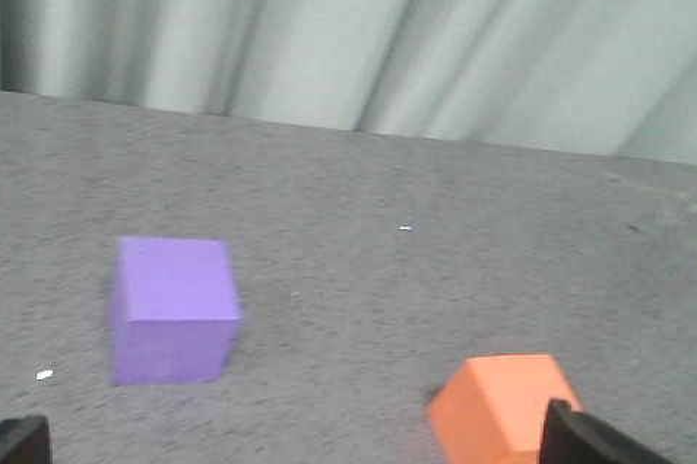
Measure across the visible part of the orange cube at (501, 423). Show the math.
True size ≈ 8.2 cm
Endpoints: (444, 450), (572, 392)
Apparent size = √((572 - 444)² + (450 - 392)²) = 141 px
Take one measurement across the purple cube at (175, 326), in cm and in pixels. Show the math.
True size ≈ 8.3 cm
Endpoints: (175, 238), (175, 381)
Apparent size = 381 - 238 = 143 px
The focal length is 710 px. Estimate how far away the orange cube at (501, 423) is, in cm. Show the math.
Distance from the camera = focal length × true size / apparent size = 710 × 8.2 / 141 = 41.3 cm
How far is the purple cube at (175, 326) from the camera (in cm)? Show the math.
Distance from the camera = focal length × true size / apparent size = 710 × 8.3 / 143 = 41.2 cm
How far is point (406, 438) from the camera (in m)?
0.443
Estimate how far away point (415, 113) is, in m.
0.663
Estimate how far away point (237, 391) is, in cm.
43.0
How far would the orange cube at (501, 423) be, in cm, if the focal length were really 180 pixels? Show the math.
Distance from the camera = focal length × true size / apparent size = 180 × 8.2 / 141 = 10.5 cm
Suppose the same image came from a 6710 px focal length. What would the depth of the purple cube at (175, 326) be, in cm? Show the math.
Distance from the camera = focal length × true size / apparent size = 6710 × 8.3 / 143 = 389.5 cm
